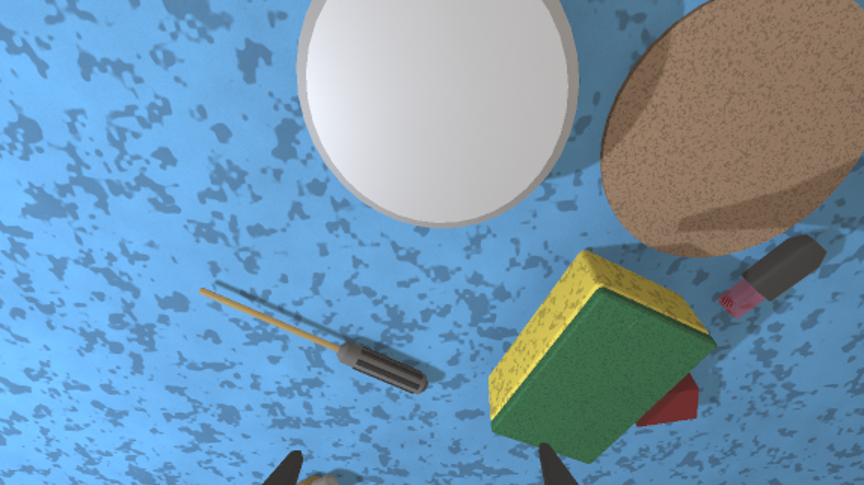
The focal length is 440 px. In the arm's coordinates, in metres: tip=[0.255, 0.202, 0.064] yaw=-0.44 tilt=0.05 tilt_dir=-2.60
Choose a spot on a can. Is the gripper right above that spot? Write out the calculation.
Can: at (438, 76)
Where the gripper would land: (440, 255)
Offset right in the picture ≈ 0.004 m
Offset up in the picture ≈ 0.078 m
Picture right, in the arm's axes = (cos(yaw), sin(yaw)) = (cos(-0.44), sin(-0.44)) = (0.905, -0.426)
Picture up, in the arm's axes = (-sin(yaw), cos(yaw)) = (0.426, 0.905)
Move = offset right × picture right + offset up × picture up = 0.004 × (0.905, -0.426) + 0.078 × (0.426, 0.905) = (0.037, 0.069) m
New position = tip + move = (0.255, 0.202) + (0.037, 0.069) = (0.292, 0.271) m
Length of the move = √(0.037² + 0.069²) = 0.078 m
Lined up (within 0.02 m)? 0.078 ≥ 0.02, so no
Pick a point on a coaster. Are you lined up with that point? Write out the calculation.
Coaster: at (742, 118)
Where the gripper would land: (440, 255)
Offset right in the picture ≈ 0.115 m
Offset up in the picture ≈ 0.059 m
Picture right, in the arm's axes = (cos(yaw), sin(yaw)) = (cos(-0.44), sin(-0.44)) = (0.905, -0.426)
Picture up, in the arm's axes = (-sin(yaw), cos(yaw)) = (0.426, 0.905)
Move = offset right × picture right + offset up × picture up = 0.115 × (0.905, -0.426) + 0.059 × (0.426, 0.905) = (0.129, 0.004) m
New position = tip + move = (0.255, 0.202) + (0.129, 0.004) = (0.384, 0.206) m
Length of the move = √(0.129² + 0.004²) = 0.129 m
Lined up (within 0.02 m)? 0.129 ≥ 0.02, so no
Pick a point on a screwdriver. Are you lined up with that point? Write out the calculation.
Screwdriver: at (347, 353)
Where the gripper would land: (440, 255)
Offset right in the picture ≈ -0.047 m
Offset up in the picture ≈ -0.050 m
Picture right, in the arm's axes = (cos(yaw), sin(yaw)) = (cos(-0.44), sin(-0.44)) = (0.905, -0.426)
Picture up, in the arm's axes = (-sin(yaw), cos(yaw)) = (0.426, 0.905)
Move = offset right × picture right + offset up × picture up = -0.047 × (0.905, -0.426) + (-0.050) × (0.426, 0.905) = (-0.064, -0.025) m
New position = tip + move = (0.255, 0.202) + (-0.064, -0.025) = (0.191, 0.177) m
Length of the move = √((-0.064)² + (-0.025)²) = 0.069 m
Lined up (within 0.02 m)? 0.069 ≥ 0.02, so no
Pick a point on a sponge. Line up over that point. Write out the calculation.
Sponge: at (594, 359)
Where the gripper would land: (440, 255)
Offset right in the picture ≈ 0.066 m
Offset up in the picture ≈ -0.030 m
Picture right, in the arm's axes = (cos(yaw), sin(yaw)) = (cos(-0.44), sin(-0.44)) = (0.905, -0.426)
Picture up, in the arm's axes = (-sin(yaw), cos(yaw)) = (0.426, 0.905)
Move = offset right × picture right + offset up × picture up = 0.066 × (0.905, -0.426) + (-0.030) × (0.426, 0.905) = (0.047, -0.055) m
New position = tip + move = (0.255, 0.202) + (0.047, -0.055) = (0.302, 0.147) m
Length of the move = √(0.047² + (-0.055)²) = 0.072 m
Already lined up (within 0.02 m)? 0.072 ≥ 0.02, so no
